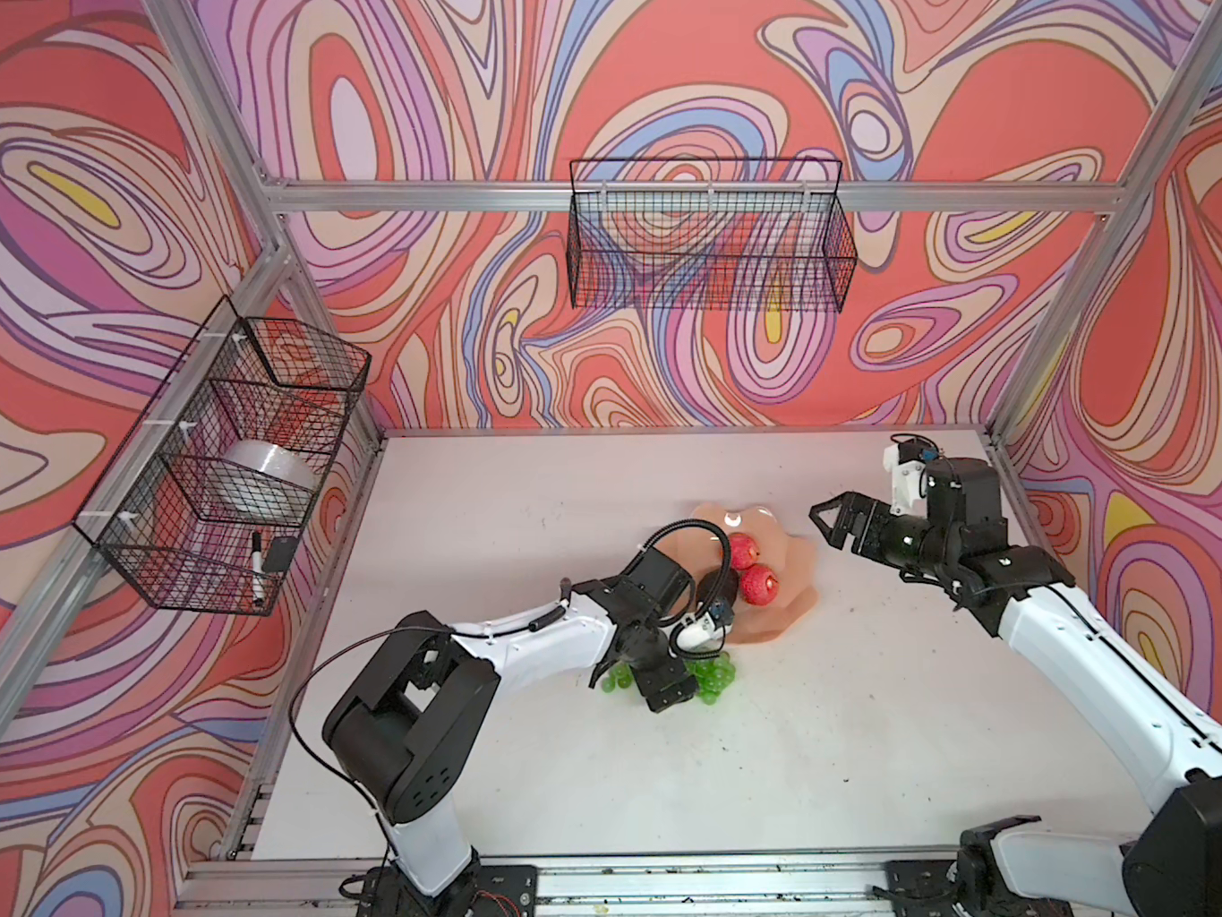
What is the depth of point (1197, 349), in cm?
82.0
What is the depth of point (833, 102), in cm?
86.5
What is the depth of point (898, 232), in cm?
100.1
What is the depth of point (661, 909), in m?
0.751
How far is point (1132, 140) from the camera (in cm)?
88.2
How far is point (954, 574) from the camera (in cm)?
60.8
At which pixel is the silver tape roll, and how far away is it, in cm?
(292, 472), 74.5 cm
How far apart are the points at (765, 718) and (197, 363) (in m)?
0.837
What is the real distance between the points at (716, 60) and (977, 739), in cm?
95.4
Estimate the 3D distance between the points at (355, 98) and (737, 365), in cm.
68.6
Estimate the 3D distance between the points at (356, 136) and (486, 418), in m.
0.511
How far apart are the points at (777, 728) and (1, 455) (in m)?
0.859
